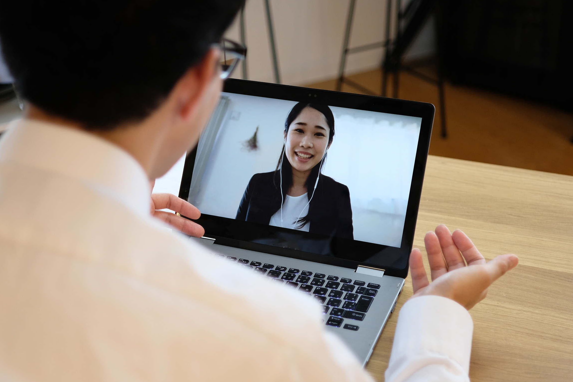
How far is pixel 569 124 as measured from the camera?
2.96m

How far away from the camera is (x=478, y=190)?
105cm

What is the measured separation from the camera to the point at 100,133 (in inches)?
18.8

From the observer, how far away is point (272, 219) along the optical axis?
901mm

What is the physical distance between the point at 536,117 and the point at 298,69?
3.76 ft

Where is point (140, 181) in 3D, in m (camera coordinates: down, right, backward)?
(-0.01, -0.11, -0.50)

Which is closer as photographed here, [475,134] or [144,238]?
[144,238]

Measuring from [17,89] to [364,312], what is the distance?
0.46 meters

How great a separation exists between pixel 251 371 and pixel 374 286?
0.44 meters

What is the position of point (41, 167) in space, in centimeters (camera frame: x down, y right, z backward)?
(-2, -17, -45)

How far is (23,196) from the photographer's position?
42 cm

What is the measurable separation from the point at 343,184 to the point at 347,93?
0.12 metres

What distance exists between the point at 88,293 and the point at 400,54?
320 centimetres

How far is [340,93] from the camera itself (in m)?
0.91

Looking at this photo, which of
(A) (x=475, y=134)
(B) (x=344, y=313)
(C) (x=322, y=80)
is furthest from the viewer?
(C) (x=322, y=80)

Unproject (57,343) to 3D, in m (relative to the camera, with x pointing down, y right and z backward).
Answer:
(0.09, -0.14, -0.40)

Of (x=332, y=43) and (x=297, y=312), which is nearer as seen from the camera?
(x=297, y=312)

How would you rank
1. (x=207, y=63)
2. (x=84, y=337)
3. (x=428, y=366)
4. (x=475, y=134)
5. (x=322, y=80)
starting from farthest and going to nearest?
(x=322, y=80) → (x=475, y=134) → (x=428, y=366) → (x=207, y=63) → (x=84, y=337)

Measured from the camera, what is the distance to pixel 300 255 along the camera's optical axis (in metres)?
0.88

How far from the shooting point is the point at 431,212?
0.99 m

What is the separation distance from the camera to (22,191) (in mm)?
420

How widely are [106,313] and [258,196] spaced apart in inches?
20.5

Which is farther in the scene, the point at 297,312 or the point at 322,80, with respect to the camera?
the point at 322,80
